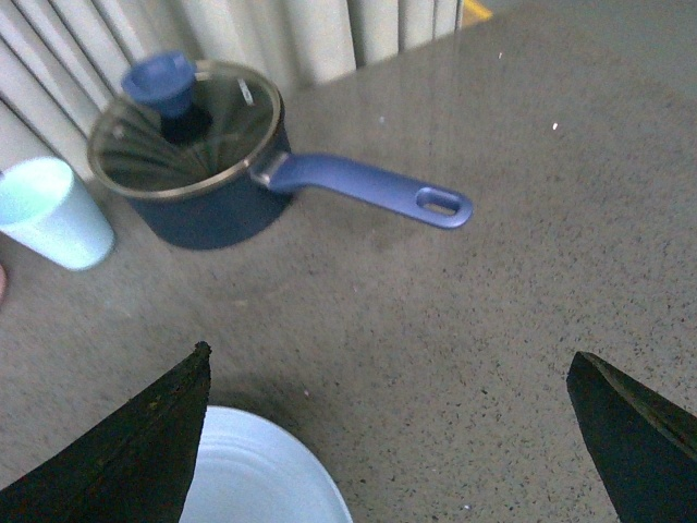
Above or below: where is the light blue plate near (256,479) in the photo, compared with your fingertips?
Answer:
below
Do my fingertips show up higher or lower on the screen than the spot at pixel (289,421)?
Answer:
higher
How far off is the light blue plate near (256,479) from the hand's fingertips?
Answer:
22.7 centimetres
